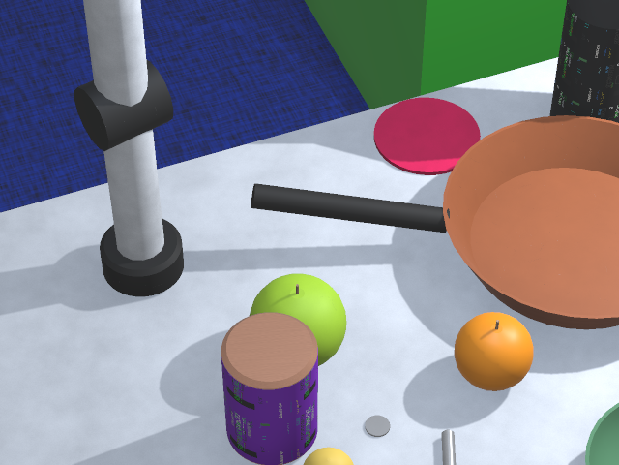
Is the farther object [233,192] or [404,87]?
[404,87]

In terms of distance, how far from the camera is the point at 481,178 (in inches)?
57.89

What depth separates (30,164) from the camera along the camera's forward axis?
9.103 feet

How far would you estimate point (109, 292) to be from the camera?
1.408m

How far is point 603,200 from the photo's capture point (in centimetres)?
147.4

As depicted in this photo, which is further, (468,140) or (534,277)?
(468,140)

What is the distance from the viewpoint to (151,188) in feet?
4.369

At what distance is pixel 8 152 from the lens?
279.4 centimetres

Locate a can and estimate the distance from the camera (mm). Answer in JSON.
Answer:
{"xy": [271, 387], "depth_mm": 1207}

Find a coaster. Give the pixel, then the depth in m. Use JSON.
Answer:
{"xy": [425, 135], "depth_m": 1.531}

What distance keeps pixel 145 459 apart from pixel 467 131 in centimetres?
46.4

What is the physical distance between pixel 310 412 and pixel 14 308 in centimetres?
30.0

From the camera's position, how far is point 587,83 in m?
1.463

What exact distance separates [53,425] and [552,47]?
151.6cm

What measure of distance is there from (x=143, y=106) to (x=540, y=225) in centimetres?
40.0

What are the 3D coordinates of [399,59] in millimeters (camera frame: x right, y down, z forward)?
(147, -281, 2633)

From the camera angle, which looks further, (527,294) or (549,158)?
(549,158)

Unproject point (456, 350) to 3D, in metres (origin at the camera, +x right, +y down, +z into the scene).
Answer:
(0.120, 0.096, 1.319)

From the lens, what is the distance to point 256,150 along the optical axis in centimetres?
152.4
